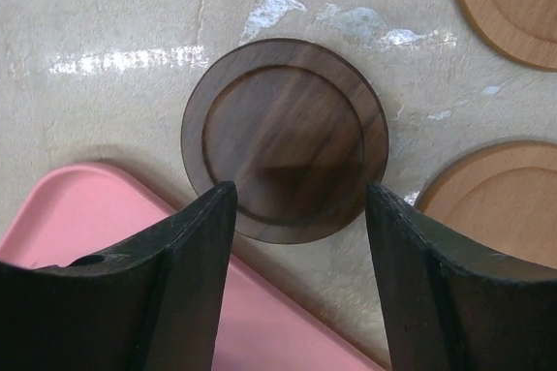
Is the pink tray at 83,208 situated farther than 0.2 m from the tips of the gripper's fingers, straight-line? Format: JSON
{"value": false}
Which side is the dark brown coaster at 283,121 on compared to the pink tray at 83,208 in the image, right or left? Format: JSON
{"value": "right"}
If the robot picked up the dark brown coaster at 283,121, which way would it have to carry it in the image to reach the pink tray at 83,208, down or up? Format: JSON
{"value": "down"}
